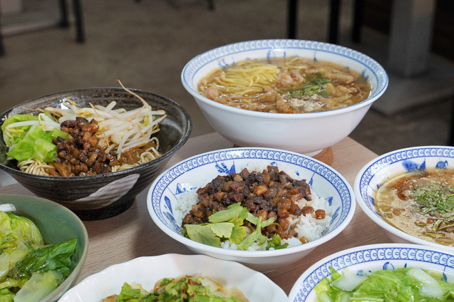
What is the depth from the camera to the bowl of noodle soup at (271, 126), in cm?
62.5
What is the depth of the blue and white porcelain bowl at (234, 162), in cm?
52.4
